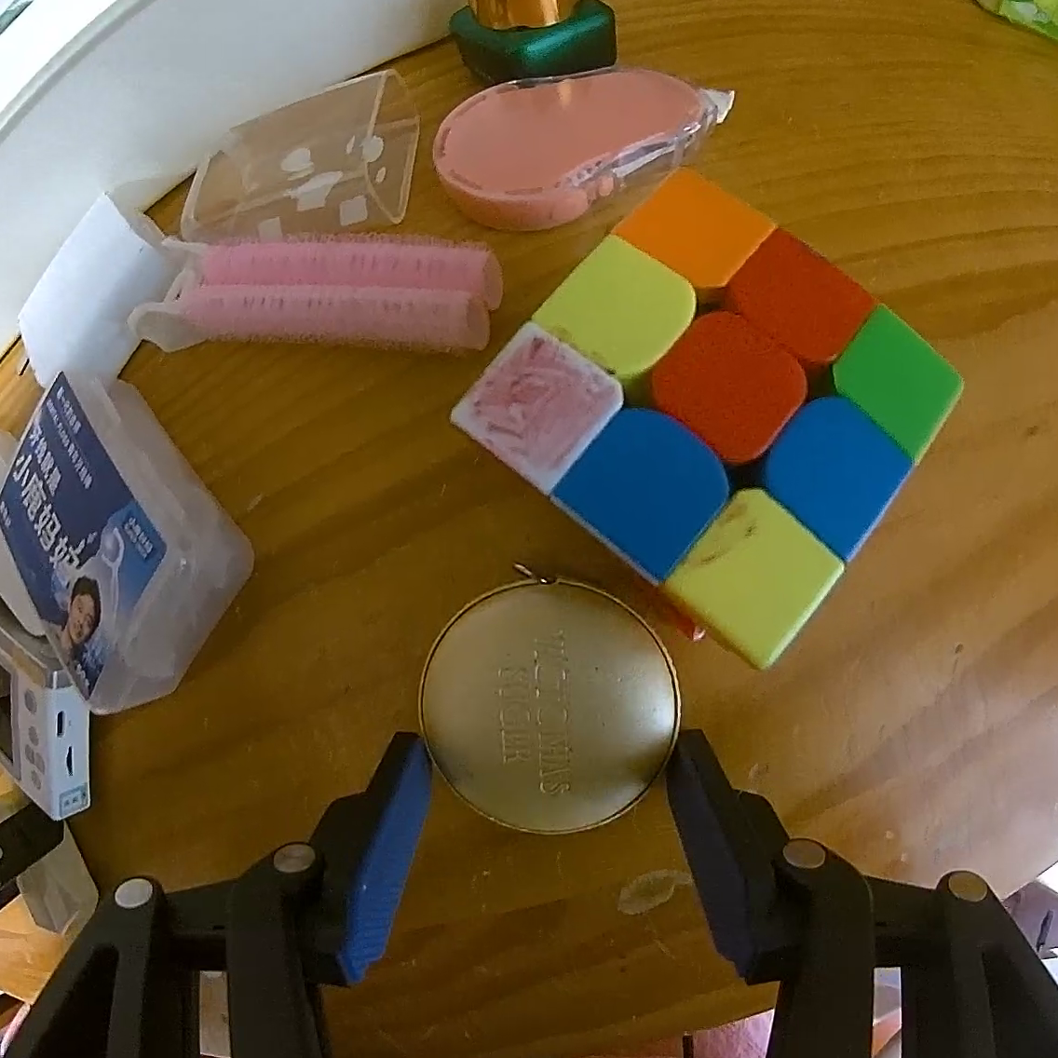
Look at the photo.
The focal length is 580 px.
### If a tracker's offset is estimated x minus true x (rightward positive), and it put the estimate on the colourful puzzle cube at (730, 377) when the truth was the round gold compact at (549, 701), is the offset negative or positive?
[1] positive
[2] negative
[1] positive

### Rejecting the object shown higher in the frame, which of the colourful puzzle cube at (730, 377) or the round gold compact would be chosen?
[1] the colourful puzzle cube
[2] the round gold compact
[2] the round gold compact

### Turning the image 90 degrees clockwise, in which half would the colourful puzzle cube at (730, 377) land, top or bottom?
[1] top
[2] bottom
[2] bottom

